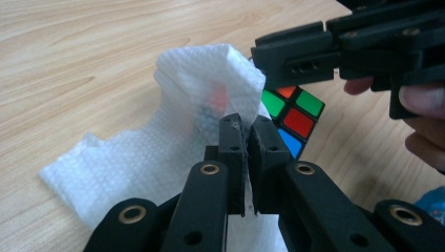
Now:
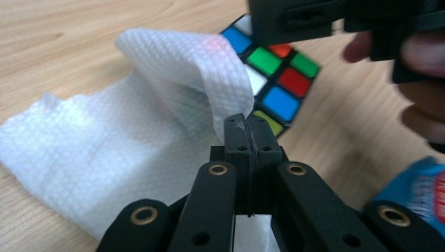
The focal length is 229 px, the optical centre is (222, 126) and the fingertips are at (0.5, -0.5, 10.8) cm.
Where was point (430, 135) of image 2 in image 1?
[438, 165]
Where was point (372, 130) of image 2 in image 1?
[384, 157]
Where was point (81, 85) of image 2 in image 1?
[111, 124]
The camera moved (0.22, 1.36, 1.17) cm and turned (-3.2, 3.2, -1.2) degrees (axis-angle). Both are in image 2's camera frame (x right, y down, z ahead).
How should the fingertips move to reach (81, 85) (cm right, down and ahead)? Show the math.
In image 1: (111, 124)
Lens distortion: small
With the camera's turn undone = (111, 124) rotated by (3.2, -3.2, 1.2) degrees = (95, 108)
Parallax in y = 108 - 85 = 23 px
Pixels from centre = 108 - 126 = -18 px
Depth = (focal length · move down - pixels from centre · move ahead) / parallax = (229 · 1.36 - (-18) · 1.17) / 23 = (311.44 - (-21.06)) / 23 = 332.5 / 23 = 14.5 cm
Right of the camera = (x - centre x) · depth / focal length = (81 - 222) · 14.5 / 229 = -8.9 cm
Down from the camera = (y - centre y) · depth / focal length = (85 - 126) · 14.5 / 229 = -2.6 cm
From the fingertips = (right, down, depth) - fingertips = (-8.9, -2.6, 14.5) - (0.5, -0.5, 10.8) = (-9.4, -2.1, 3.7) cm
Between the fingers? no
